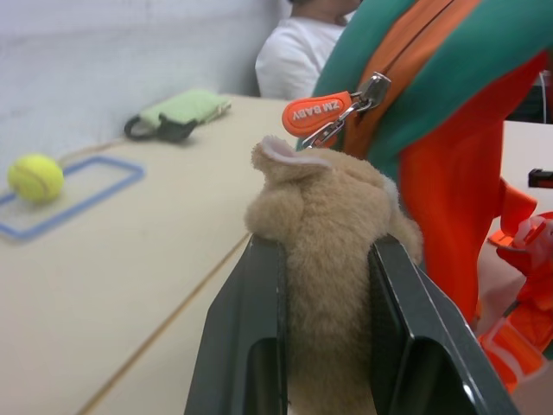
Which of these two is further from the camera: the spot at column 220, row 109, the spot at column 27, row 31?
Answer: the spot at column 220, row 109
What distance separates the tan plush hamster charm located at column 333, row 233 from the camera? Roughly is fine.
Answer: ~8 centimetres
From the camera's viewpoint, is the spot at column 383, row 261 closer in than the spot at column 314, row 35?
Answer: yes
